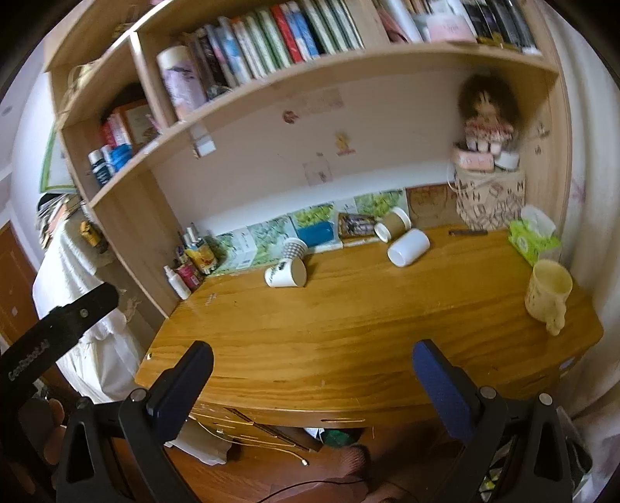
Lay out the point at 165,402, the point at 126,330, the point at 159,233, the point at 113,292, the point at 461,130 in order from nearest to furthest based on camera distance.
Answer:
1. the point at 165,402
2. the point at 113,292
3. the point at 461,130
4. the point at 126,330
5. the point at 159,233

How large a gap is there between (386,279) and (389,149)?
35.7 cm

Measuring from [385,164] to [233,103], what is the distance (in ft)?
1.44

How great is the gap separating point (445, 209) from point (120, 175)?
885 millimetres

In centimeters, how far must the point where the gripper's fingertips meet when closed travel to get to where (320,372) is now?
29.5

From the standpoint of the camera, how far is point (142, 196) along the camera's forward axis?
2.026 ft

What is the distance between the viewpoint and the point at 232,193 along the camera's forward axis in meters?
0.70

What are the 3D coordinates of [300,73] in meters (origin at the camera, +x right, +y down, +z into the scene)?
(-0.020, -0.289, 0.257)

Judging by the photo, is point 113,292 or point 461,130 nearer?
point 113,292

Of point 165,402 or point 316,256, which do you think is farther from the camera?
point 316,256

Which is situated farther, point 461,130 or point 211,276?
point 211,276

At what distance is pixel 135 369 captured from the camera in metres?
0.57

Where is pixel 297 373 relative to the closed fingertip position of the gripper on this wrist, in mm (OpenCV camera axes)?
(-31, 145, 273)

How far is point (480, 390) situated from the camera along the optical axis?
0.07 m

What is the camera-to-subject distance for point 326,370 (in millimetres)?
390

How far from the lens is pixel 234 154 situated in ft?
2.03

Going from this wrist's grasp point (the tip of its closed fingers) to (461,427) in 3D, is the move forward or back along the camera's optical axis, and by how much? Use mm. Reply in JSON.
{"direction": "back", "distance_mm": 70}

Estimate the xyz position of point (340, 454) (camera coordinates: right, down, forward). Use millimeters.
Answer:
(110, 768, 791)

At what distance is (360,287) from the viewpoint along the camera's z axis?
52.3 centimetres

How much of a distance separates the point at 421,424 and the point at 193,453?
989 mm

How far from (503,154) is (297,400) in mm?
720

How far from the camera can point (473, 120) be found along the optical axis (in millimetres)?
415

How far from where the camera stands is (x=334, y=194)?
67.3 cm

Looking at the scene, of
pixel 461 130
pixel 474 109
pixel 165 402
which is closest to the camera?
pixel 165 402

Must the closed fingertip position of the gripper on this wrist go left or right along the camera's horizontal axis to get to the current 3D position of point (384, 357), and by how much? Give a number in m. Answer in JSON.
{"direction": "right", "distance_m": 0.118}

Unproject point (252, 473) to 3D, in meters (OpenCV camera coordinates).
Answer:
(-0.289, 0.938, 0.796)

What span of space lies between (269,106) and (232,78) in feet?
0.59
